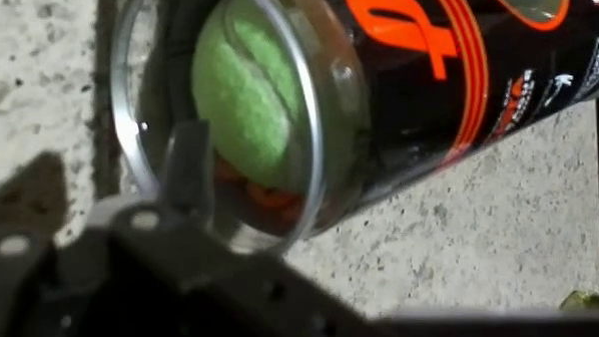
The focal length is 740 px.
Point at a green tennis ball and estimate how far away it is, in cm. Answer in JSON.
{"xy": [247, 93], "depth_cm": 18.1}
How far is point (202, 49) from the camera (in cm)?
19.3
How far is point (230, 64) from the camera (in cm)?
18.4
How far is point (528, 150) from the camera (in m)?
0.429
